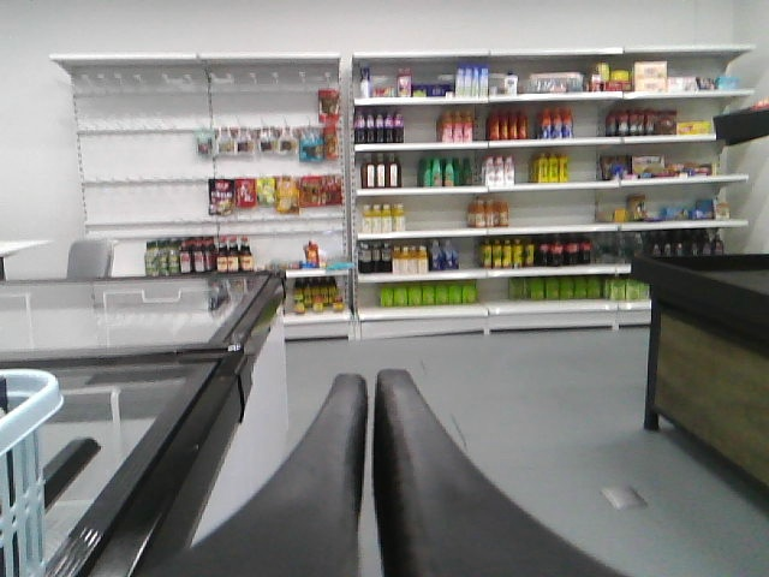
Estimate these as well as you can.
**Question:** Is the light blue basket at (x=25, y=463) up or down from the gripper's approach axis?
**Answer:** down

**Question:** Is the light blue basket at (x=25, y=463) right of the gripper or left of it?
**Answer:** left

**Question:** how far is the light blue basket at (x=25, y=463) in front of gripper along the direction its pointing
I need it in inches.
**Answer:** 9

